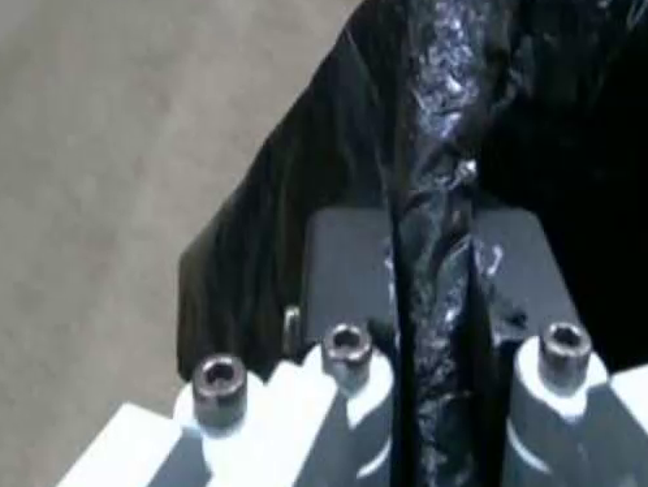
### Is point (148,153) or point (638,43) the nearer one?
Point (638,43)

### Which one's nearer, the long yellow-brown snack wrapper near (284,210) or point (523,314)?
I can't see the long yellow-brown snack wrapper here.

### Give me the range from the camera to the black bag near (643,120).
0.184m

